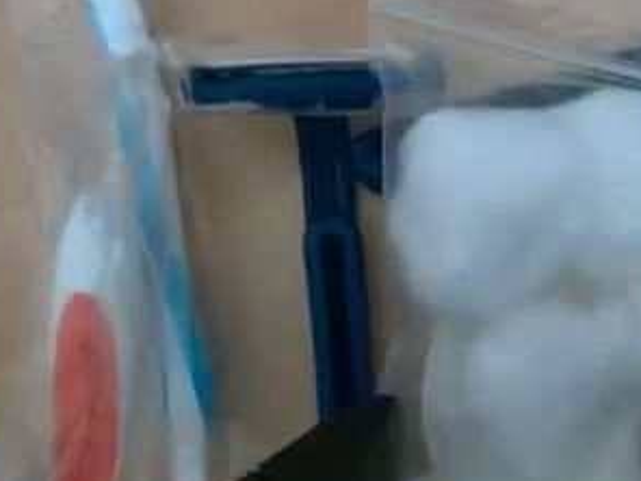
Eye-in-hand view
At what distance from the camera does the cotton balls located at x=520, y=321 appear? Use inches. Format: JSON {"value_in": 3.9}
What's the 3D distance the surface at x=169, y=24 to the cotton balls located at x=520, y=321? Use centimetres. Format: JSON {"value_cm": 8.1}
